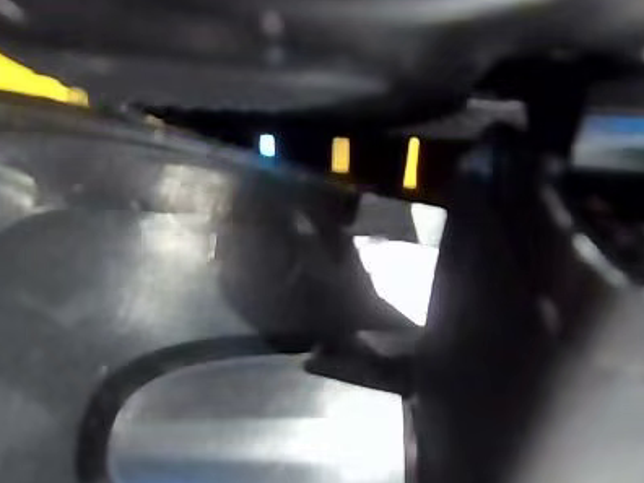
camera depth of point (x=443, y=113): 62 millimetres
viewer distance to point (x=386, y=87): 55 millimetres
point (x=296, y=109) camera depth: 62 millimetres
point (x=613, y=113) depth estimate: 51 millimetres
